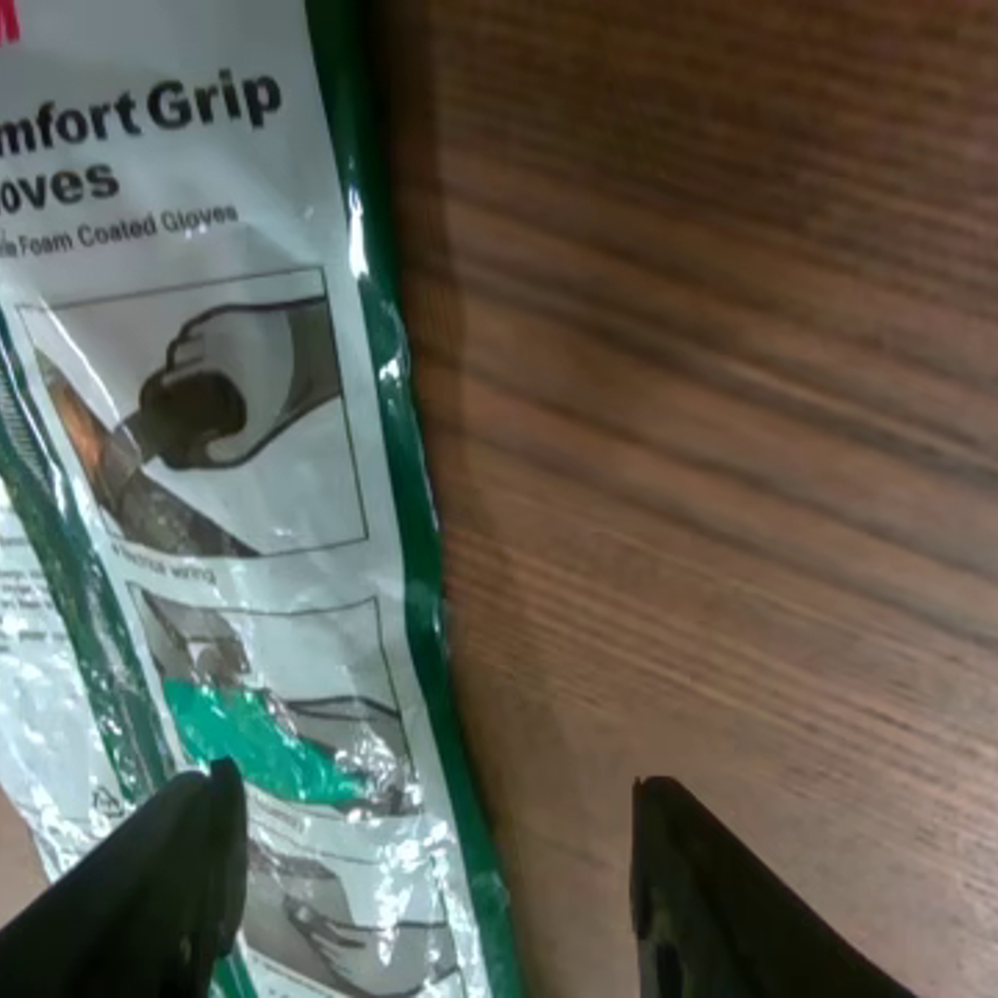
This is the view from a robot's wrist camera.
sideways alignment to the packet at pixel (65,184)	left 4.6 cm
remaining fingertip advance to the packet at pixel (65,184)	5.2 cm
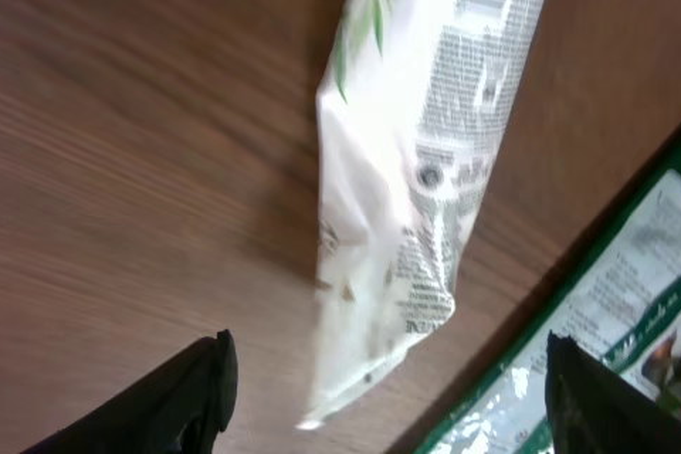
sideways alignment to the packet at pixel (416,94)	right 1.1 cm
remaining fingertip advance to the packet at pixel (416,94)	6.5 cm
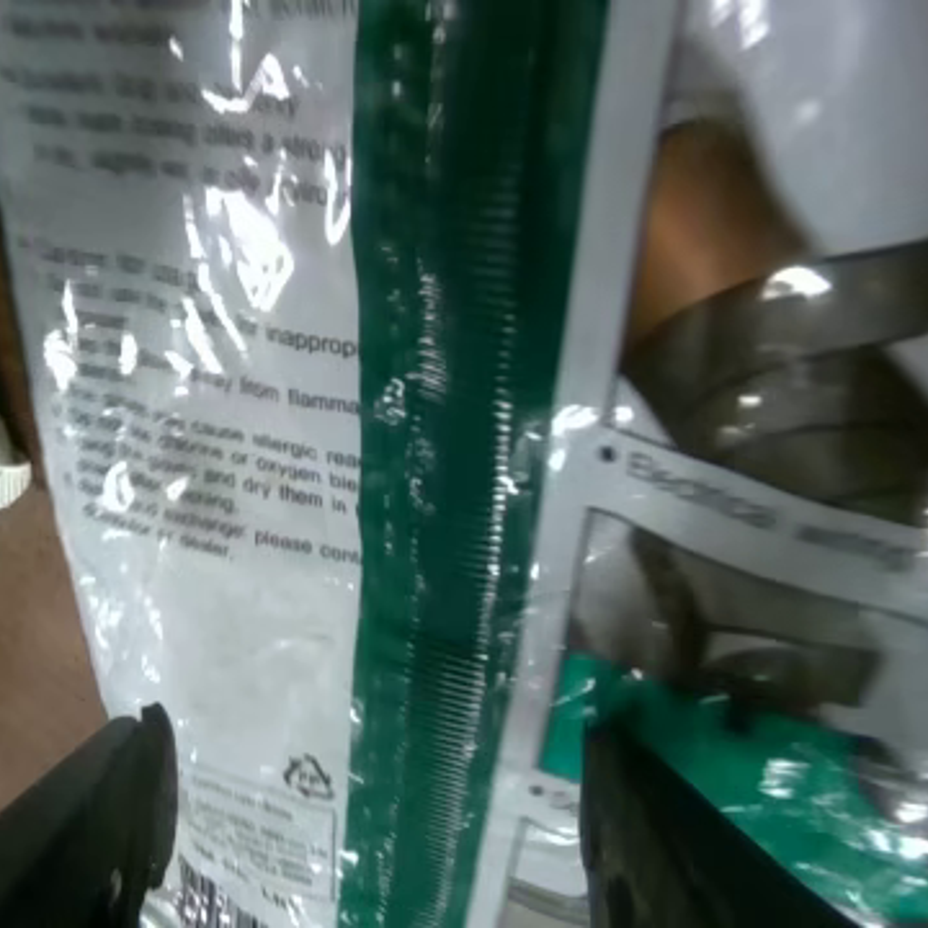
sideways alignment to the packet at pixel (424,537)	right 0.9 cm
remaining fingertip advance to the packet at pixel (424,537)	2.1 cm
